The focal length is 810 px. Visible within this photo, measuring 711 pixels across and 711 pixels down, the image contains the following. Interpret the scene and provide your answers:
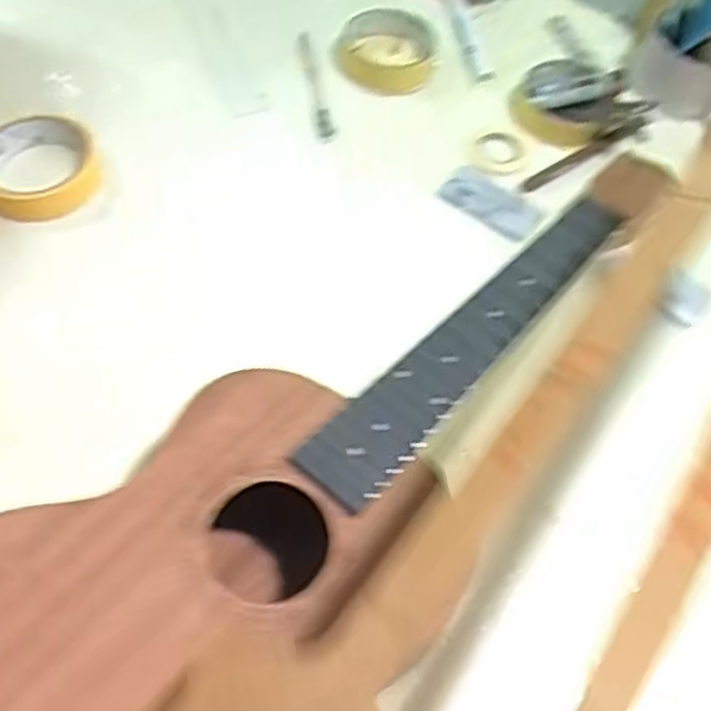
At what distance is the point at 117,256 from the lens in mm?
607

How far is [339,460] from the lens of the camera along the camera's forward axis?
1.379 feet

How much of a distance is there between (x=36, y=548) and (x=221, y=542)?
116 millimetres

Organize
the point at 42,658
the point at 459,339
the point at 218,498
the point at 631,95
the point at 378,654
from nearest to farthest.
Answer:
the point at 378,654
the point at 42,658
the point at 218,498
the point at 459,339
the point at 631,95

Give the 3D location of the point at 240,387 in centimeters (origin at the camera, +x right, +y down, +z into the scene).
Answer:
(-6.3, 1.7, 44.6)

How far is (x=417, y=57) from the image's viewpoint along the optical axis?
0.690 metres

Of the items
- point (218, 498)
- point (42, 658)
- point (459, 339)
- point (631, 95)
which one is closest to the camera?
point (42, 658)

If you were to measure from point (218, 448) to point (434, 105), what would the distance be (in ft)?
1.297

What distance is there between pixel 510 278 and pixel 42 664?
0.333 metres

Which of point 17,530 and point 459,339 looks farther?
point 459,339

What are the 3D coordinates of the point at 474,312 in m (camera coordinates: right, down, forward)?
(0.071, -0.026, 0.485)

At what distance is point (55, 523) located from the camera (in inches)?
15.64

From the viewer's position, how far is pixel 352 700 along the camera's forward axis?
0.932 feet

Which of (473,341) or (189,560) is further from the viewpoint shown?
(473,341)

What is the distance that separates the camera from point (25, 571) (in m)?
0.383

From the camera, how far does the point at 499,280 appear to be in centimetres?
50.5

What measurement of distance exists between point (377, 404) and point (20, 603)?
0.656 feet

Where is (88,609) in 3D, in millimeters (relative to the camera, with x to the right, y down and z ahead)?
(-123, 117, 376)

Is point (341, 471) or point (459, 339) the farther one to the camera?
point (459, 339)

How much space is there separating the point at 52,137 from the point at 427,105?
306mm

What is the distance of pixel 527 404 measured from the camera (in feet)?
1.079

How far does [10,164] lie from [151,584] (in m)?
0.436

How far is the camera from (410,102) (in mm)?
684
